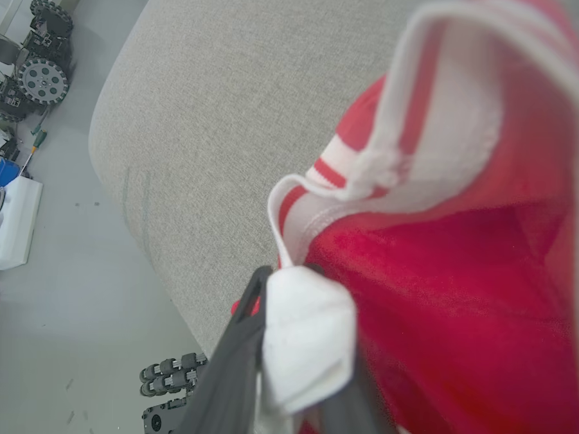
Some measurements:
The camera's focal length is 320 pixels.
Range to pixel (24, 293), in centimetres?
~113.3 cm
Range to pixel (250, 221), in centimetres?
~19.7 cm
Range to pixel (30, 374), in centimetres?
~98.5 cm
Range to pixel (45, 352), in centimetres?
~96.7 cm
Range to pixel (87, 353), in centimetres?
~85.5 cm
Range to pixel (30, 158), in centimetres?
~137.9 cm
